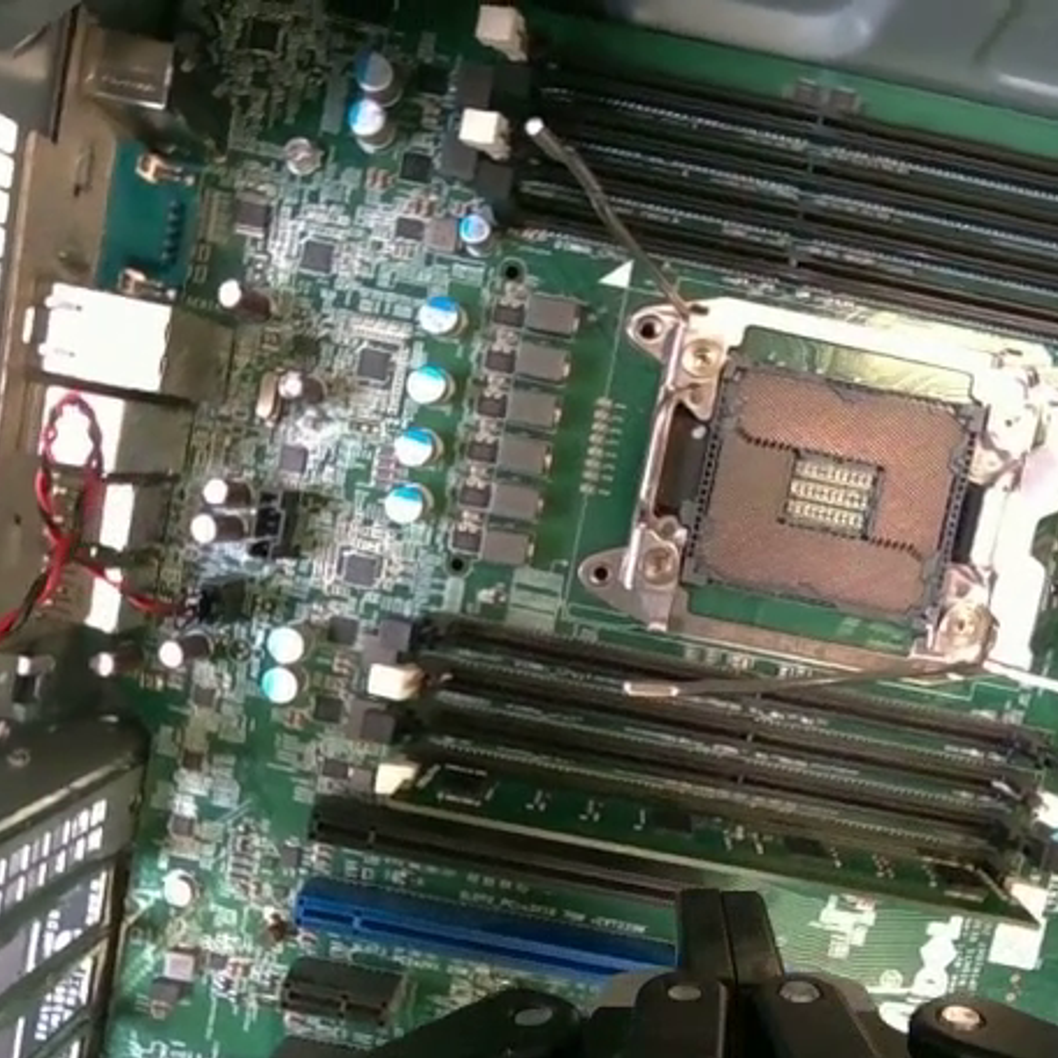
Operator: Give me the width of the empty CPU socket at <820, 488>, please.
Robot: About 5.8 centimetres.
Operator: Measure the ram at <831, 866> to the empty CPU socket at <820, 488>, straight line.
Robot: Roughly 8.3 centimetres.
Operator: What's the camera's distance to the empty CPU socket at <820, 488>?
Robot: I'd estimate 20.8 centimetres.
